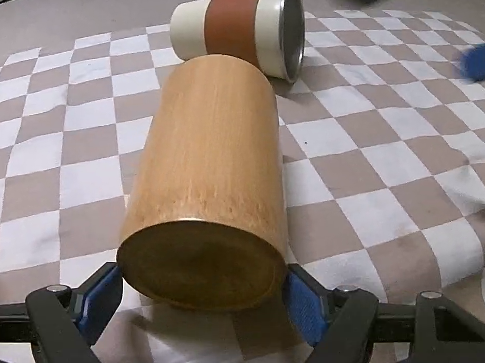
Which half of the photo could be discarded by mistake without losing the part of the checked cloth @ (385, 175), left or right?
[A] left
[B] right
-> [A]
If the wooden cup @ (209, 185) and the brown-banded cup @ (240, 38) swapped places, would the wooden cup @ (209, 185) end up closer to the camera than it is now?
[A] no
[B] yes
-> [A]
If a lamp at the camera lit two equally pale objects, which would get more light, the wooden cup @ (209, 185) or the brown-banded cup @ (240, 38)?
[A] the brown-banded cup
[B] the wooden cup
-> [B]
